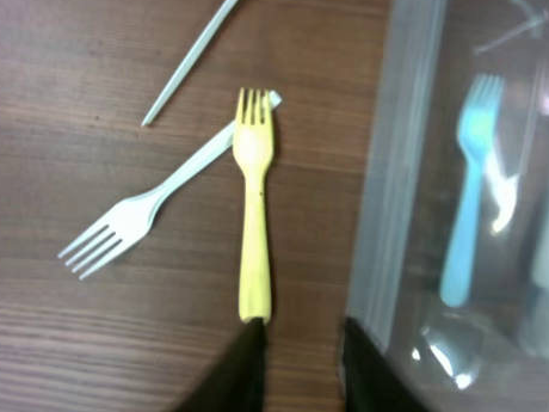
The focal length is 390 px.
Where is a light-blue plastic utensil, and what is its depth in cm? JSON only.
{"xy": [480, 111], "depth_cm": 26.7}
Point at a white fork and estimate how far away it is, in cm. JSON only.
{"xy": [119, 228], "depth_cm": 25.2}
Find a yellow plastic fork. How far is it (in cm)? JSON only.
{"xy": [252, 141], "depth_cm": 25.0}
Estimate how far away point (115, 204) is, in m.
0.252
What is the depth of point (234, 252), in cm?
26.3
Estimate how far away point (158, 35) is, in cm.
24.4
